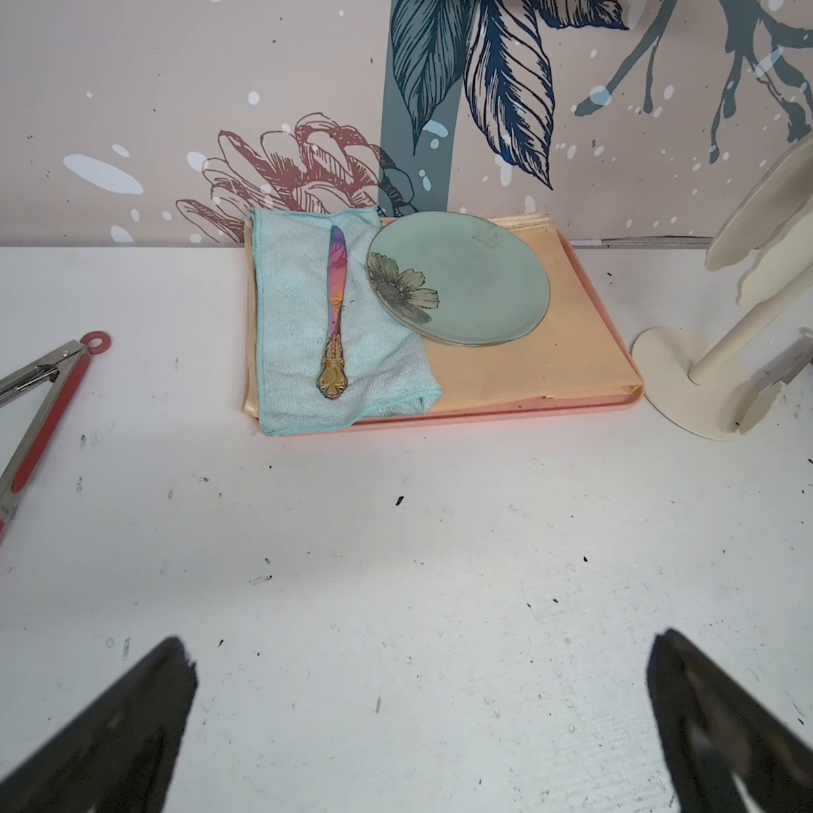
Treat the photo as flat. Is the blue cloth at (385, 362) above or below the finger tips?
above

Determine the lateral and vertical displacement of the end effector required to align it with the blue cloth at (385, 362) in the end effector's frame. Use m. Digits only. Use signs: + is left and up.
(0.023, -0.070)

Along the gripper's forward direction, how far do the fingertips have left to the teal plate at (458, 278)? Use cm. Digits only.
44.2

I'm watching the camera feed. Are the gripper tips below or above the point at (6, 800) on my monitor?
above

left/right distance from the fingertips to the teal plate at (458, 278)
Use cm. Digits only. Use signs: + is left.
-5.1

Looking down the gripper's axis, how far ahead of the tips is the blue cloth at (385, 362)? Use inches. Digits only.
12.4

